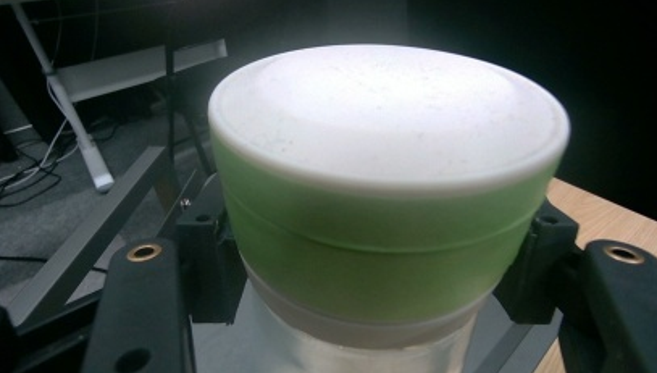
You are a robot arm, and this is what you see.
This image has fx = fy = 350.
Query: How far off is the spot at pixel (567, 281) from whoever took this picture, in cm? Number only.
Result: 7.4
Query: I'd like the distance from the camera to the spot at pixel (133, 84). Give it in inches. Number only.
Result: 67.8
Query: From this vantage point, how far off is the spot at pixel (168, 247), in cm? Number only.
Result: 7.4
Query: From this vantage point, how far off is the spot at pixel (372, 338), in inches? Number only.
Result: 2.7
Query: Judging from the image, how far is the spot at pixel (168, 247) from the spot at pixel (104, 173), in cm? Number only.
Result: 170.2
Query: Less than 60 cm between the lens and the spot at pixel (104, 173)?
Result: no
